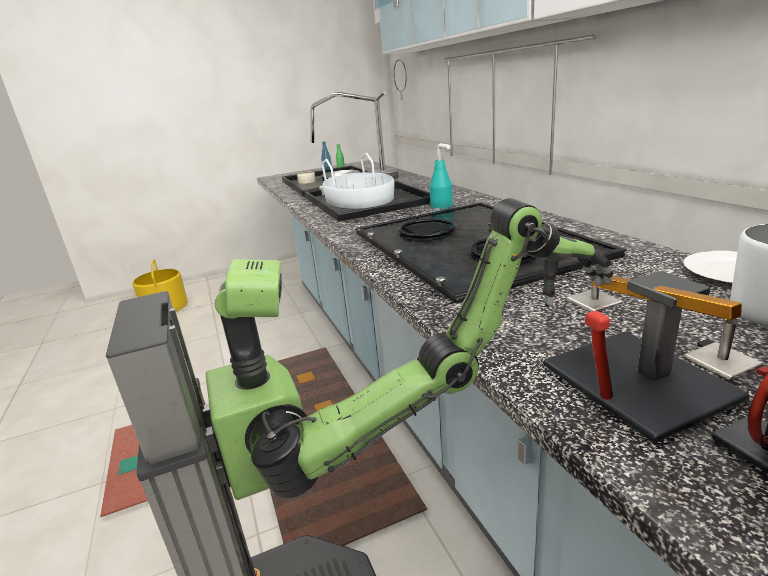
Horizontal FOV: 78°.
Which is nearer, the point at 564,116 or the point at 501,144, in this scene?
the point at 564,116

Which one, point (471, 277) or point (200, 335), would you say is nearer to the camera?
point (471, 277)

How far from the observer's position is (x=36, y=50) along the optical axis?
11.307 ft

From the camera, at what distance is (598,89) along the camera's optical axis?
2.366 metres

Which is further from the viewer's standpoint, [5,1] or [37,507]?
[5,1]

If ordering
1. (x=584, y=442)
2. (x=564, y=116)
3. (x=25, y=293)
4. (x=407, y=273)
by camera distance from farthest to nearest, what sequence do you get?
(x=25, y=293) > (x=564, y=116) > (x=407, y=273) > (x=584, y=442)

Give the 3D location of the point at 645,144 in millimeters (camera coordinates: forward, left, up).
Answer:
(2198, -1211, 664)

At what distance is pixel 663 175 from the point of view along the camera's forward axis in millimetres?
2134

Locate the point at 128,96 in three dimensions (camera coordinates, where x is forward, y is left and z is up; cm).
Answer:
(375.4, 202.1, 151.5)

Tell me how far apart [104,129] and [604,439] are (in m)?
4.215

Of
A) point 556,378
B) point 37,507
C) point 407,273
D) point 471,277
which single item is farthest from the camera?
point 37,507

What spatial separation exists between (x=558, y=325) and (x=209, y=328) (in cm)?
284.0

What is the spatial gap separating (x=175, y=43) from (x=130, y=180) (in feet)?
3.789

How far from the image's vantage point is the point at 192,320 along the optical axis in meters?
3.595

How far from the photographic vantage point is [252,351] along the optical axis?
909 mm

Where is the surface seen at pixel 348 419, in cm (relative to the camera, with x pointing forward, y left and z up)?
(83.0, 6.2, -23.0)

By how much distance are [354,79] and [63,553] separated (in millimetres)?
4017

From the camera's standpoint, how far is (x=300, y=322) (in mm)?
3397

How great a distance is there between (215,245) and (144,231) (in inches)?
23.45

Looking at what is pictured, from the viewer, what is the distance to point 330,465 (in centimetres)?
82.3

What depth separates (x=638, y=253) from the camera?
1557 millimetres

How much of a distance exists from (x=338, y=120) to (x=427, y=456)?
3.363 m

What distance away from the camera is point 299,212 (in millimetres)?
2507
